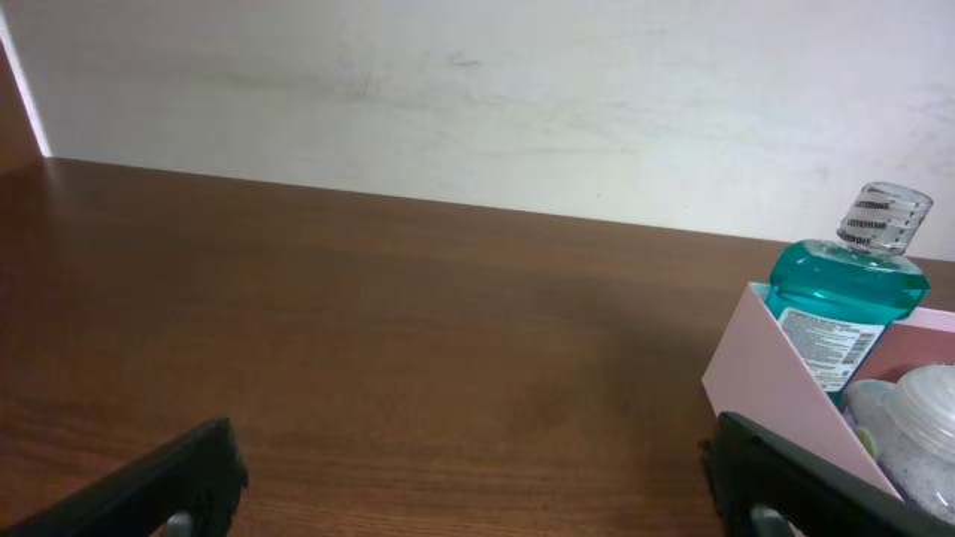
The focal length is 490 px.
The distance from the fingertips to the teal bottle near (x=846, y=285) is 27.9 centimetres.
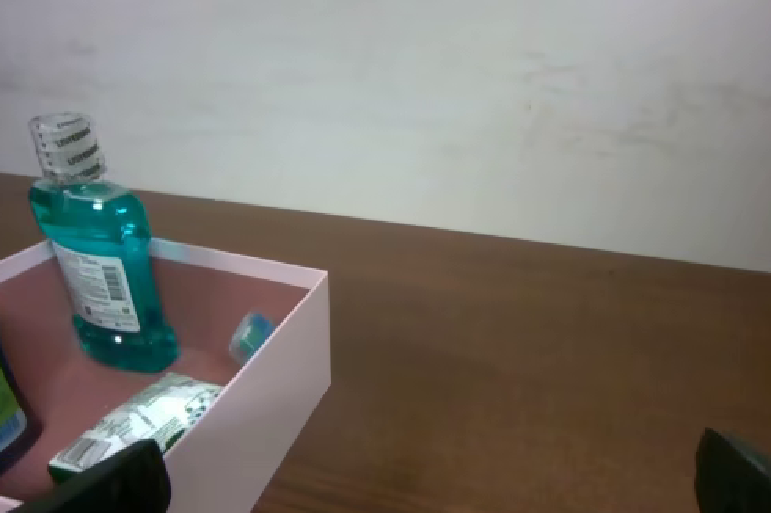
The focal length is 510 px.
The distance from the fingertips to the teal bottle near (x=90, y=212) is 28.9 centimetres.
